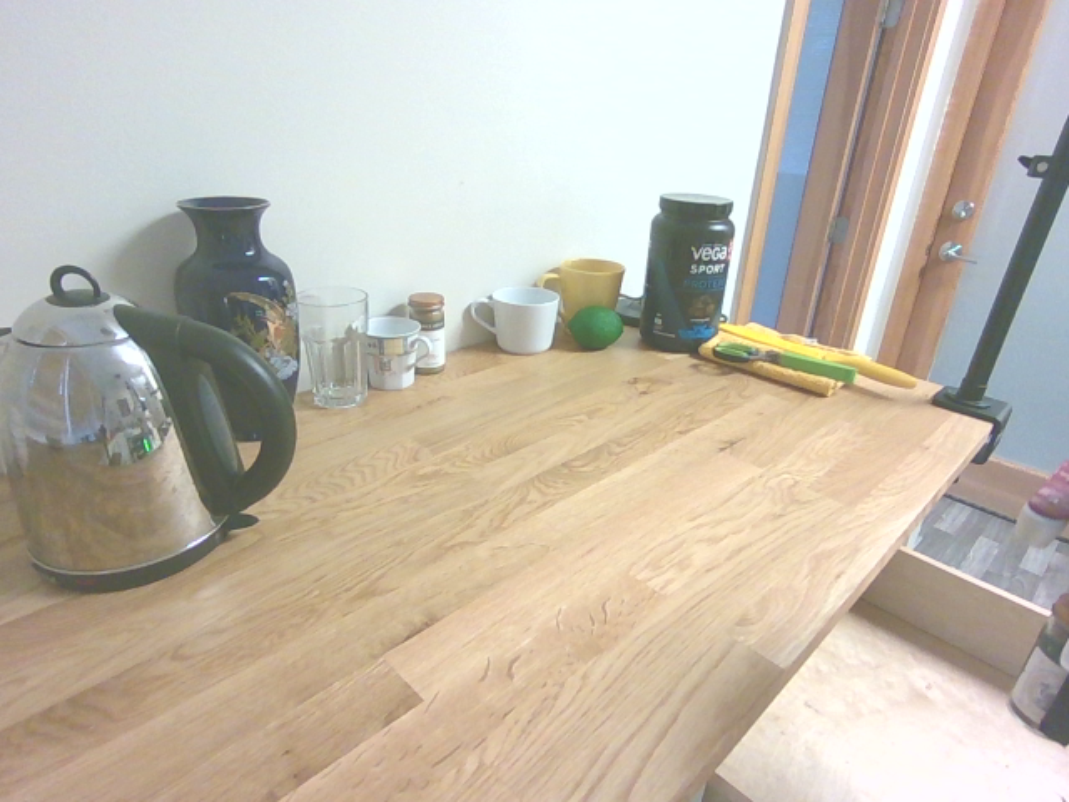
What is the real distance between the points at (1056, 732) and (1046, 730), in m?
0.006
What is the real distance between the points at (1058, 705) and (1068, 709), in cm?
0.6
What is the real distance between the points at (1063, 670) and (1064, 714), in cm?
10.2
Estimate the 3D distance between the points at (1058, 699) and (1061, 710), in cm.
1.0
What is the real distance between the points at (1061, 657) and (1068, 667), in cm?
0.6
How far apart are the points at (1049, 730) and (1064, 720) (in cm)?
1.7
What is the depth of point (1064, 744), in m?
0.467
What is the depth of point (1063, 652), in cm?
39.1
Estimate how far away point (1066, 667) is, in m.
0.390
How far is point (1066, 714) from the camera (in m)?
0.458
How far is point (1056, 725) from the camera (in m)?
0.467
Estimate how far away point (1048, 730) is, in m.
0.473
